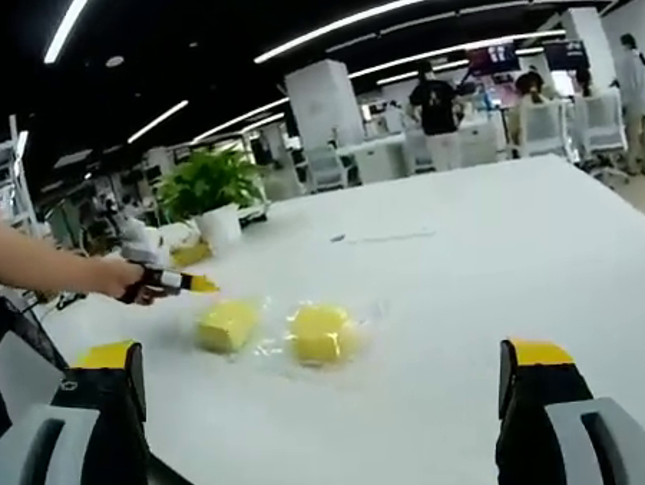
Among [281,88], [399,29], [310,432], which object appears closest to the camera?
[310,432]

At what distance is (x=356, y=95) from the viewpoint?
5.833 meters

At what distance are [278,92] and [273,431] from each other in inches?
242.14

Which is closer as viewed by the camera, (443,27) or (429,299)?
(429,299)

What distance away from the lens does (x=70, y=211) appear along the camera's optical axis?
162.27 inches

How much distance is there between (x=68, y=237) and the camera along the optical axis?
4.067 metres

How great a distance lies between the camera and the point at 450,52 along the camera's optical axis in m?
5.026

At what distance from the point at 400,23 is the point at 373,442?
18.855 ft

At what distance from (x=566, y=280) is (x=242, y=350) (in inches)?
17.96

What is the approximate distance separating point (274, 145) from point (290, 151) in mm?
355

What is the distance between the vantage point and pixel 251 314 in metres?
0.436

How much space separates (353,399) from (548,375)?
24.0 cm

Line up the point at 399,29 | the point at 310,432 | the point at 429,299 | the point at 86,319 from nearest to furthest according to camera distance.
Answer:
the point at 310,432
the point at 429,299
the point at 86,319
the point at 399,29

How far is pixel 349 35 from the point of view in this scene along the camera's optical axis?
438.3 centimetres

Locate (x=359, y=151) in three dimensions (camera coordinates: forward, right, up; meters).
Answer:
(3.245, 0.408, 1.006)

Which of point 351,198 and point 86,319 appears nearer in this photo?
point 86,319

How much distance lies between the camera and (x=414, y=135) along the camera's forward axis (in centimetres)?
298.0

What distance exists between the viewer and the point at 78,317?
0.674m

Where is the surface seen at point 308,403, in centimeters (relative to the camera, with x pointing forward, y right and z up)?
(28.6, -1.4, -17.0)

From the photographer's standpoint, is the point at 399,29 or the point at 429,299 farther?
the point at 399,29

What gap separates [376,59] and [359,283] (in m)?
6.334

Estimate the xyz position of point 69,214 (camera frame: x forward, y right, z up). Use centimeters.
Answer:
(409.8, -461.3, 37.0)

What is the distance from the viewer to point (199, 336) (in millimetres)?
422
